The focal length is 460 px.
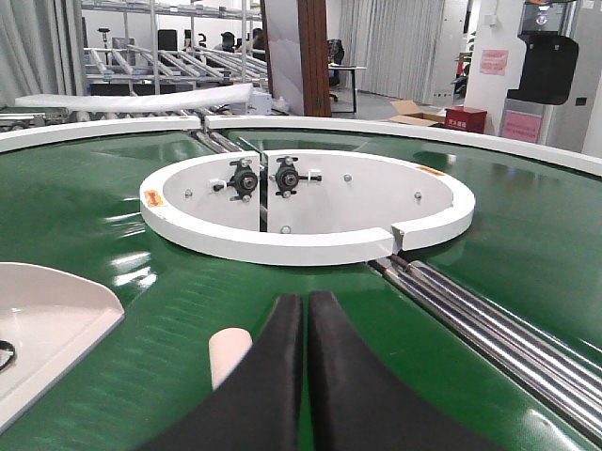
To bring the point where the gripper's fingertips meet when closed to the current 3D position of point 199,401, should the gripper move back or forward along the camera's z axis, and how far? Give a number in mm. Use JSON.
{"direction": "forward", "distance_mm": 298}

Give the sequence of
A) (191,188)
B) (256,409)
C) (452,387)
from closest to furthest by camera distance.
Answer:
(256,409), (452,387), (191,188)

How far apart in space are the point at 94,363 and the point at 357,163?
0.830 m

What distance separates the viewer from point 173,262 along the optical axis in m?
0.663

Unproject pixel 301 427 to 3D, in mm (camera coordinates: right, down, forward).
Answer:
(-1, 186, 399)

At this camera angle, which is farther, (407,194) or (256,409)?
(407,194)

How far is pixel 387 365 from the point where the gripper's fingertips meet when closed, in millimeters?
388

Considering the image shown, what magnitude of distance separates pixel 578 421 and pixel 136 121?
1.374 m

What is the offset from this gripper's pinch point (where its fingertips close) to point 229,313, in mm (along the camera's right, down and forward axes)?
(-86, 93, 430)

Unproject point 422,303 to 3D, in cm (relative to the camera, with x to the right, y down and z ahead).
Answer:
(15.4, 12.0, 59.4)

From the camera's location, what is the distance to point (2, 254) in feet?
2.188

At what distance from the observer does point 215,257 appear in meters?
0.675

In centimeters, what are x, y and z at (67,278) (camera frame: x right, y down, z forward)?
(-26.8, 7.9, 53.3)

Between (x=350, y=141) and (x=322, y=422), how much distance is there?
1.492 metres

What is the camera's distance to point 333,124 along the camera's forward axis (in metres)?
1.699

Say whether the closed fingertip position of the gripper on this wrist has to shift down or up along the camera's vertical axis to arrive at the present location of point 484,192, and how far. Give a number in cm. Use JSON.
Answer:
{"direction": "up", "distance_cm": 7.0}

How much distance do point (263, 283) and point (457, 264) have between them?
301mm

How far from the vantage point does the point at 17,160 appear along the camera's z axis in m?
1.121

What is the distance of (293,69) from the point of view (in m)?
2.157

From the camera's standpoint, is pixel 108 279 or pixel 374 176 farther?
pixel 374 176

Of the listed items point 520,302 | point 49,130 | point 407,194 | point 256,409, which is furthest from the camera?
point 49,130

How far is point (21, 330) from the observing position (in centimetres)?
49.9

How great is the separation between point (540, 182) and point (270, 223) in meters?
0.678

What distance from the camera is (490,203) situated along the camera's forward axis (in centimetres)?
98.8

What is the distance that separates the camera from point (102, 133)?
1.393 m

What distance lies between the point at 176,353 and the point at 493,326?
0.360 meters

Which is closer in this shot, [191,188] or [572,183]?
[191,188]
